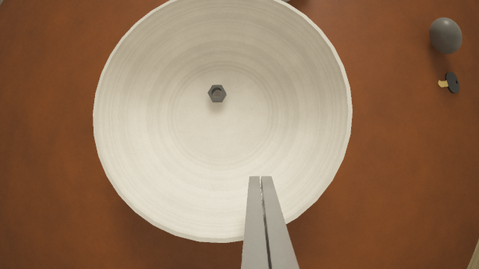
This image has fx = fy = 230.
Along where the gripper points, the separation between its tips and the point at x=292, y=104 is 6 centimeters.
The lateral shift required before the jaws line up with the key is 23 centimeters right.
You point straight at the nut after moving 3 centimeters left and 3 centimeters up.
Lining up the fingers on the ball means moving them 20 centimeters right and 10 centimeters up.
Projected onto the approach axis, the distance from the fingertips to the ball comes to 9 centimeters.
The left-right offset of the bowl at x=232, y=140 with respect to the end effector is 2 centimeters left.
